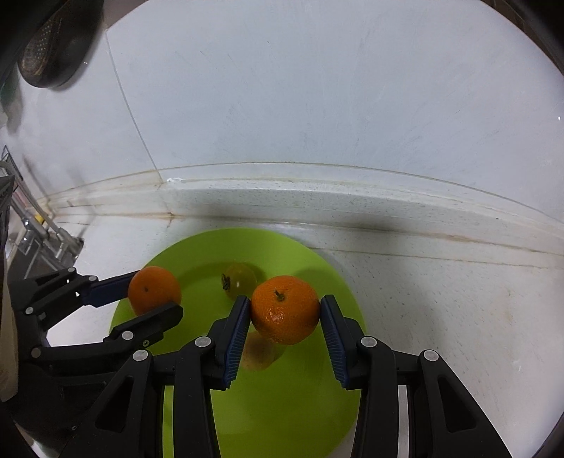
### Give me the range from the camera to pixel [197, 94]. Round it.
Approximately 14 cm.

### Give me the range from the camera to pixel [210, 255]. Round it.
Estimated at 19 cm.

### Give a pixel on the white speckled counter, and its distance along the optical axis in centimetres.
[440, 299], 16 cm

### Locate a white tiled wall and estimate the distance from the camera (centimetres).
[317, 105], 14 cm

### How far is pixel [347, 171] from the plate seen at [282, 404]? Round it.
Best guess: 19 cm.

